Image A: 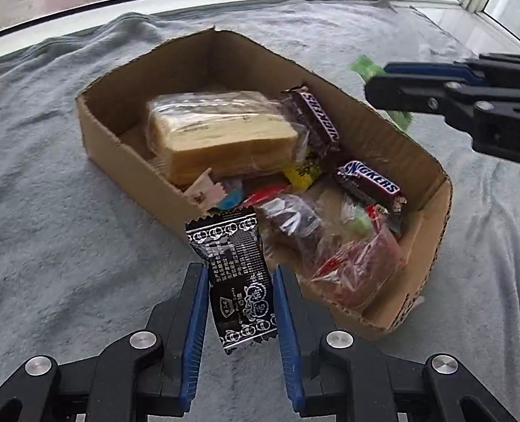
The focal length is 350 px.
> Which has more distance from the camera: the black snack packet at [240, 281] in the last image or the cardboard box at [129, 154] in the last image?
The cardboard box.
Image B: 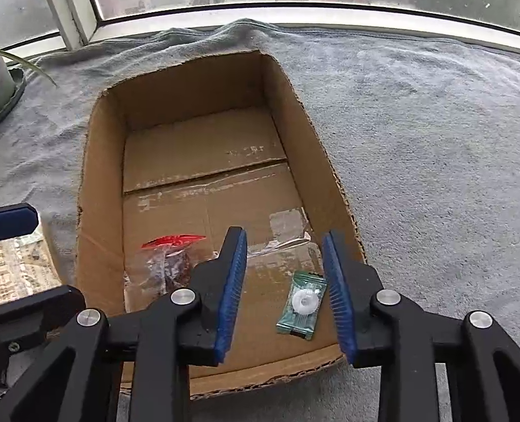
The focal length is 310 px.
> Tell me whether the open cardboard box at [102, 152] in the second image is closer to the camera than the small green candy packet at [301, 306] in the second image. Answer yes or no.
No.
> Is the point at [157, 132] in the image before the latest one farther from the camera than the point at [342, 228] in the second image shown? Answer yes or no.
Yes.
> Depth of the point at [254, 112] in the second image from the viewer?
30.0 cm.
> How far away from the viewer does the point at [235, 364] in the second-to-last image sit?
19.9 cm.
